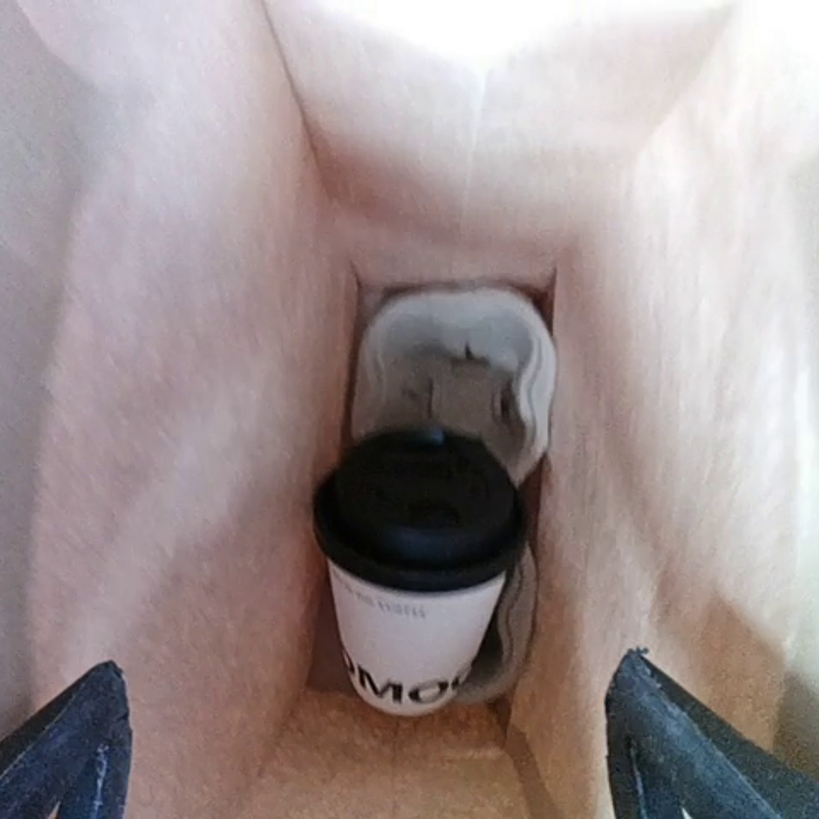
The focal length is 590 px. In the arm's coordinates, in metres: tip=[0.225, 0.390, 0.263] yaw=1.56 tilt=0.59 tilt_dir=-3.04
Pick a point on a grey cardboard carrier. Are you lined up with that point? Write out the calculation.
Grey cardboard carrier: pixel (454, 367)
Going straight down, the gripper lands at: (389, 589)
Error right in the image ≈ 0.031 m
Error up in the image ≈ 0.092 m
Image right, in the arm's axes = (cos(yaw), sin(yaw)) = (cos(1.56), sin(1.56)) = (0.011, 1.000)
Image up, in the arm's axes = (-sin(yaw), cos(yaw)) = (-1.000, 0.011)
Move = error right × image right + error up × image up = 0.031 × (0.011, 1.000) + 0.092 × (-1.000, 0.011) = (-0.092, 0.032) m
Target = tip + move = (0.225, 0.390) + (-0.092, 0.032) = (0.133, 0.422) m
Length of the move = √((-0.092)² + 0.032²) = 0.097 m
Lined up (within 0.02 m)? 0.097 ≥ 0.02, so no
